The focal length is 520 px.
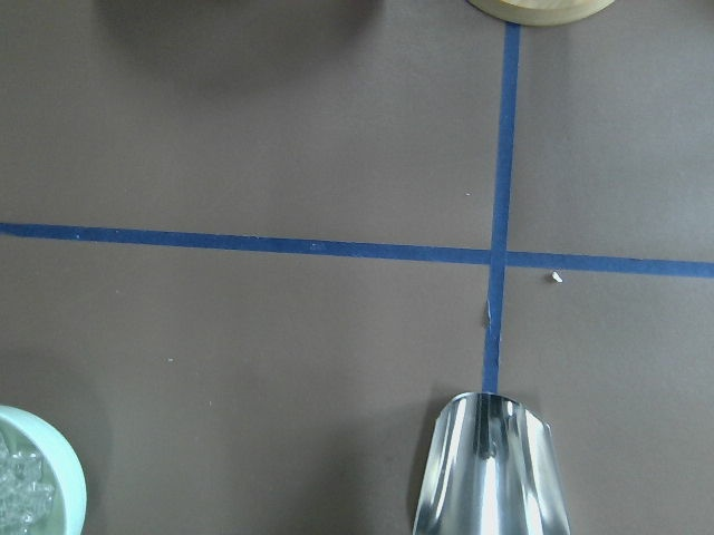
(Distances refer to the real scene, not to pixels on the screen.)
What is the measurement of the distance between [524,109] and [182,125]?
0.762 ft

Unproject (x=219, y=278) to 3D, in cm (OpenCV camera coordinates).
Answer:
(-9.5, 0.8, 35.0)

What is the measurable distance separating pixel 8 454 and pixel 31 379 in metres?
0.050

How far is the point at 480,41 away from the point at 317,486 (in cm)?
31.6

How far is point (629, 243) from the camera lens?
33.5 cm

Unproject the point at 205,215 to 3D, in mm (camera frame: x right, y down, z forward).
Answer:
(-104, -34, 352)

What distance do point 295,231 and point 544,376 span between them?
19.0 centimetres

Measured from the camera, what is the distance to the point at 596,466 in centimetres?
33.1

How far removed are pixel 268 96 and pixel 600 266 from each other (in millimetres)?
249

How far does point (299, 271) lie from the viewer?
347 mm

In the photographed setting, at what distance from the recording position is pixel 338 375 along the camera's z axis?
1.126 feet

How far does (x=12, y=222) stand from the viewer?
0.361 m

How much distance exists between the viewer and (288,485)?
1.123 feet

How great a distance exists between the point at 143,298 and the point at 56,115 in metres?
0.144

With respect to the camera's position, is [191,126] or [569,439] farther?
[191,126]

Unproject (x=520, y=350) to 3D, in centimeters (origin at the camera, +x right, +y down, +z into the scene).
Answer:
(10.6, 5.5, 33.6)

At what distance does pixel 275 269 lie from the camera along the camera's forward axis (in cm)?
34.8

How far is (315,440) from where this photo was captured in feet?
1.124

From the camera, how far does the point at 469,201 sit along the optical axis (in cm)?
34.2
